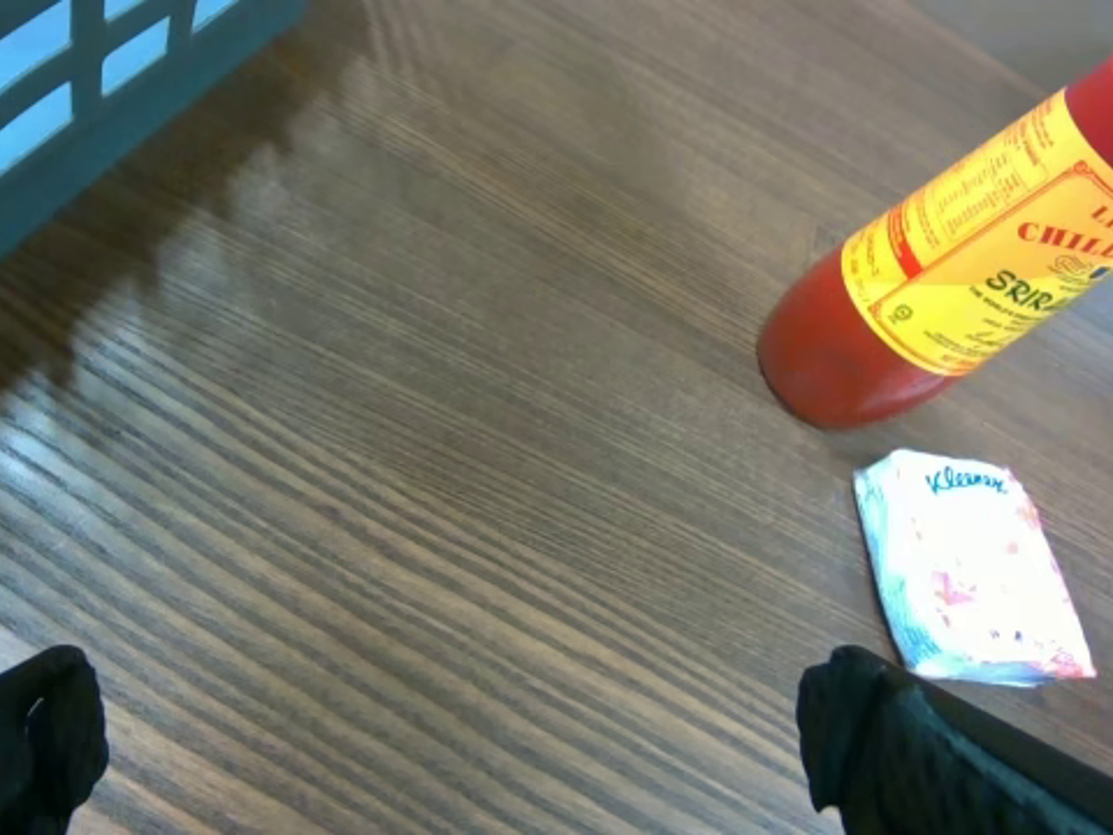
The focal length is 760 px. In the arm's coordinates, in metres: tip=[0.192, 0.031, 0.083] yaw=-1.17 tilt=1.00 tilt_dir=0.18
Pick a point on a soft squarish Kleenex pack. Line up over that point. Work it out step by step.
Soft squarish Kleenex pack: pixel (979, 611)
Going straight down, the gripper lands at: (324, 753)
Offset right in the picture ≈ 0.197 m
Offset up in the picture ≈ 0.044 m
Picture right, in the arm's axes = (cos(yaw), sin(yaw)) = (cos(-1.17), sin(-1.17)) = (0.390, -0.921)
Picture up, in the arm's axes = (-sin(yaw), cos(yaw)) = (0.921, 0.390)
Move = offset right × picture right + offset up × picture up = 0.197 × (0.390, -0.921) + 0.044 × (0.921, 0.390) = (0.117, -0.164) m
New position = tip + move = (0.192, 0.031) + (0.117, -0.164) = (0.309, -0.133) m
Length of the move = √(0.117² + (-0.164)²) = 0.201 m
Already lined up (within 0.02 m)? 0.201 ≥ 0.02, so no
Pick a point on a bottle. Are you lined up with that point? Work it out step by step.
Bottle: pixel (1077, 186)
Going straight down, the gripper lands at: (324, 753)
Offset right in the picture ≈ 0.162 m
Offset up in the picture ≈ 0.128 m
Picture right, in the arm's axes = (cos(yaw), sin(yaw)) = (cos(-1.17), sin(-1.17)) = (0.390, -0.921)
Picture up, in the arm's axes = (-sin(yaw), cos(yaw)) = (0.921, 0.390)
Move = offset right × picture right + offset up × picture up = 0.162 × (0.390, -0.921) + 0.128 × (0.921, 0.390) = (0.181, -0.099) m
New position = tip + move = (0.192, 0.031) + (0.181, -0.099) = (0.373, -0.068) m
Length of the move = √(0.181² + (-0.099)²) = 0.206 m
Lined up (within 0.02 m)? 0.206 ≥ 0.02, so no
